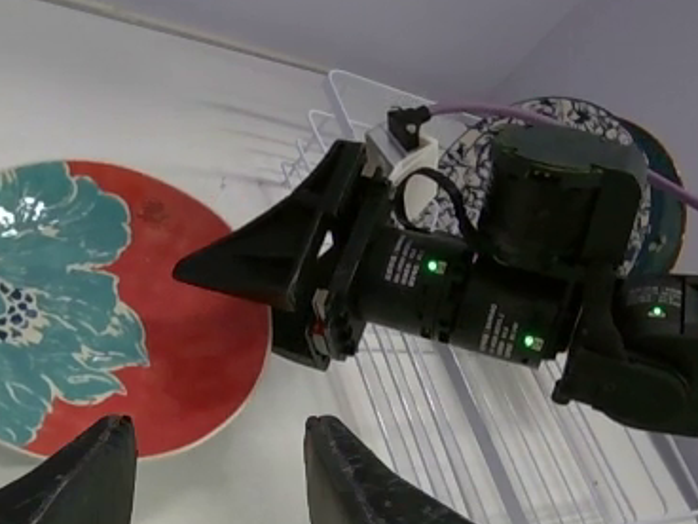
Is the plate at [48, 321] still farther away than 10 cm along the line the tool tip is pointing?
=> yes
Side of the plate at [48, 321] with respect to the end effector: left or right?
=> left
